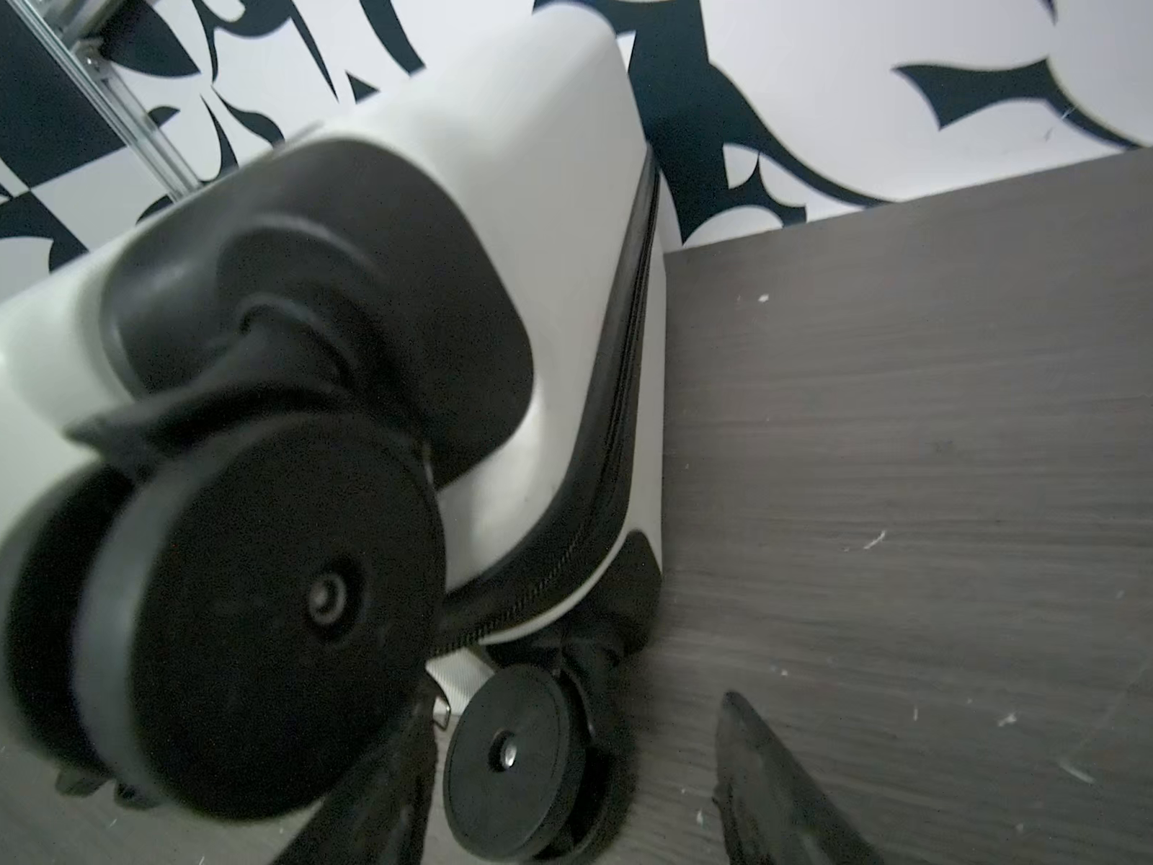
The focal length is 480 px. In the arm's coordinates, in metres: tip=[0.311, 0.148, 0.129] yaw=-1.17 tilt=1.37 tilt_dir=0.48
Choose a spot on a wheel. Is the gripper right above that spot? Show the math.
Wheel: at (254, 628)
Going straight down, the gripper lands at: (710, 864)
Offset right in the image ≈ -0.028 m
Offset up in the image ≈ -0.003 m
Image right, in the arm's axes = (cos(yaw), sin(yaw)) = (cos(-1.17), sin(-1.17)) = (0.390, -0.921)
Image up, in the arm's axes = (-sin(yaw), cos(yaw)) = (0.921, 0.390)
Move = offset right * image right + offset up * image up = -0.028 * (0.390, -0.921) + (-0.003) * (0.921, 0.390) = (-0.014, 0.025) m
New position = tip + move = (0.311, 0.148) + (-0.014, 0.025) = (0.297, 0.173) m
Length of the move = sqrt((-0.014)^2 + 0.025^2) = 0.029 m
Lined up (within 0.02 m)? 0.029 >= 0.02, so no
